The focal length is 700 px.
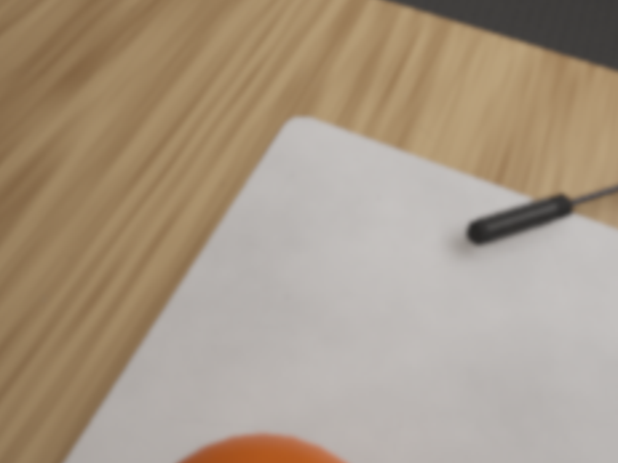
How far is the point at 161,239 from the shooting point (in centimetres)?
25.7

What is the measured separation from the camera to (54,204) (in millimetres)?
261

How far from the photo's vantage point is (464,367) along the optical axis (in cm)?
23.5

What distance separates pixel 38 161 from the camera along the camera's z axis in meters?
0.273

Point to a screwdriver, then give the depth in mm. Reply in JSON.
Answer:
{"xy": [547, 210], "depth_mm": 264}

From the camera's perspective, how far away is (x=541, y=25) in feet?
4.716
